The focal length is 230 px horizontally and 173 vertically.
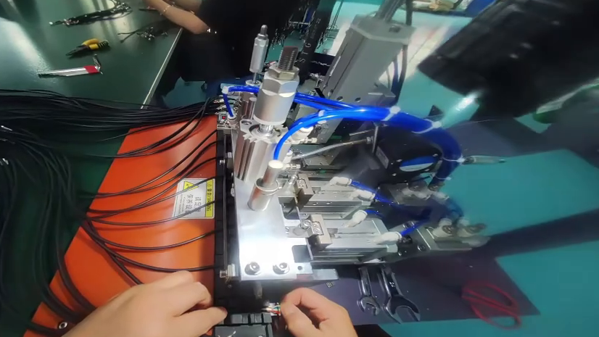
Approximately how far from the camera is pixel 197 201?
10.68 inches

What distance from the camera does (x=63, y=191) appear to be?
21.5 centimetres

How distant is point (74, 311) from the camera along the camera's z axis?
0.487 feet

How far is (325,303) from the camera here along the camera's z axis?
22.1cm

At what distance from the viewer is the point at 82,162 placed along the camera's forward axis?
25.4 centimetres

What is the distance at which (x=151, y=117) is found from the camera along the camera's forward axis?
1.172 feet

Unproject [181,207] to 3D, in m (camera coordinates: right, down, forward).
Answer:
(-0.146, 0.064, 0.258)

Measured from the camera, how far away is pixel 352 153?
1.171 feet

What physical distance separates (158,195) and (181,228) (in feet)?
0.240

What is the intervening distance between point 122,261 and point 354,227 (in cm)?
24.9

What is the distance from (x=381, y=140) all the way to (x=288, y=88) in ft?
0.581

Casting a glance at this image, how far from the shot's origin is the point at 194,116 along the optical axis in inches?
15.35

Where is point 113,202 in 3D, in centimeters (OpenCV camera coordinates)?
(-22.4, 5.5, 23.0)

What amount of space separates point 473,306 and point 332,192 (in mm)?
340

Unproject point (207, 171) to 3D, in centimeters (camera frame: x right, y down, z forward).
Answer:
(-13.5, 0.5, 31.5)

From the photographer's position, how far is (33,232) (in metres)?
0.179
